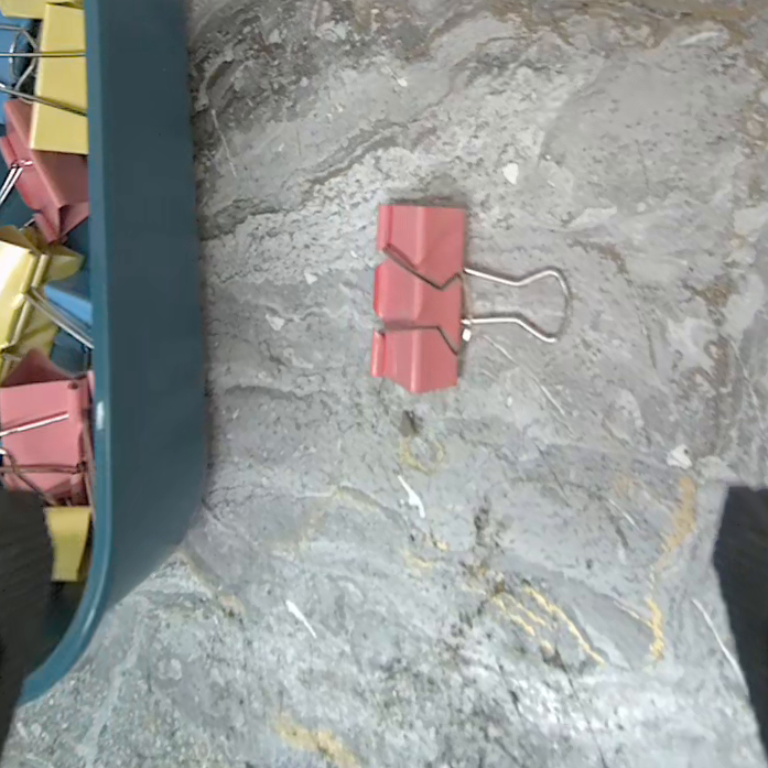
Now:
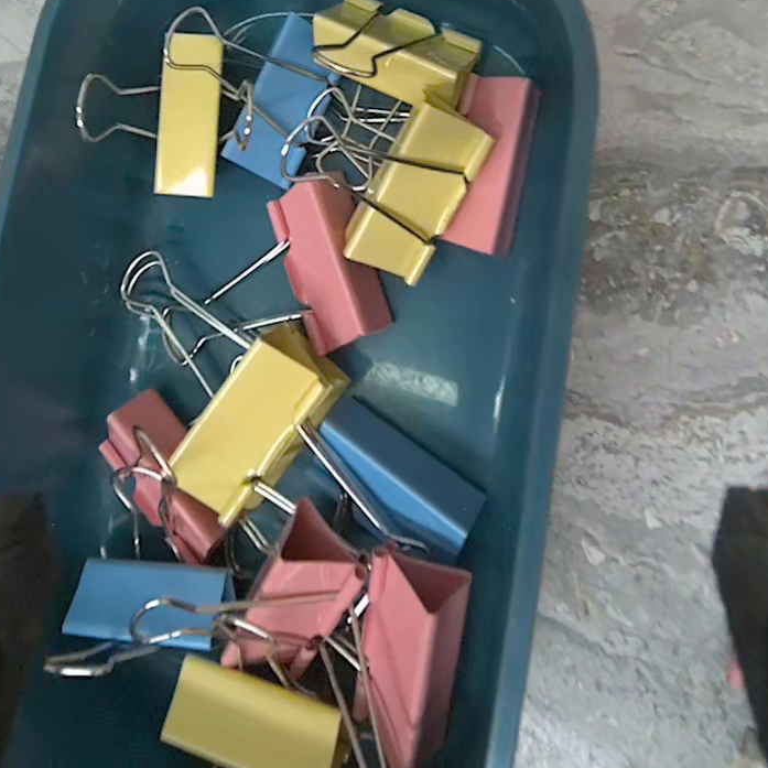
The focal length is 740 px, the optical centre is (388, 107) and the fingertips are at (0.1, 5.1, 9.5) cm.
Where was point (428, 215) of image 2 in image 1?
[75, 93]
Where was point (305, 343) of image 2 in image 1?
[32, 234]
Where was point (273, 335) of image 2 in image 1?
out of view
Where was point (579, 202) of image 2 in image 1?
[126, 31]
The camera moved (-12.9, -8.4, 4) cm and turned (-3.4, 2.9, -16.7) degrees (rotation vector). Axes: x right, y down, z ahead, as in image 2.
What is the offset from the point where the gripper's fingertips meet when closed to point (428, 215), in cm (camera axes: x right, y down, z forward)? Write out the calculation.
In image 1: (75, 93)
Lens distortion: small
Without the rotation = (75, 93) rotated by (3.4, -2.9, 16.7) degrees = (52, -49)
Parallax in x = 52 − 428 = -376 px
Pixels from centre = 52 − 388 = -336 px
Depth = (focal length × move right − pixels from centre × move ahead) / parallax = (740 × (-12.9) − (-336) × 4) / (-376) = (-9546 − (-1344)) / (-376) = -8202 / (-376) = 21.8 cm
Right of the camera ≈ 1.2 cm
Down from the camera ≈ 3.0 cm
From the fingertips = (right, down, depth) − fingertips = (1.2, 3.0, 21.8) − (0.1, 5.1, 9.5) = (1.1, -2.1, 12.3) cm
Is that point where the fingertips would close? no
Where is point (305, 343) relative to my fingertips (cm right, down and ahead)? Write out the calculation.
In image 1: (32, 234)
Lens distortion: small
Without the rotation = (32, 234) rotated by (3.4, -2.9, 16.7) degrees = (-29, 77)
Parallax in x = -29 − 305 = -334 px
Pixels from centre = -29 − 388 = -417 px
Depth = (focal length × move right − pixels from centre × move ahead) / parallax = (740 × (-12.9) − (-417) × 4) / (-334) = (-9546 − (-1668)) / (-334) = -7878 / (-334) = 23.6 cm
Right of the camera ≈ -2.6 cm
Down from the camera ≈ 7.0 cm
From the fingertips = (right, down, depth) − fingertips = (-2.6, 7.0, 23.6) − (0.1, 5.1, 9.5) = (-2.7, 1.9, 14.1) cm
Is that point where the fingertips would close? no
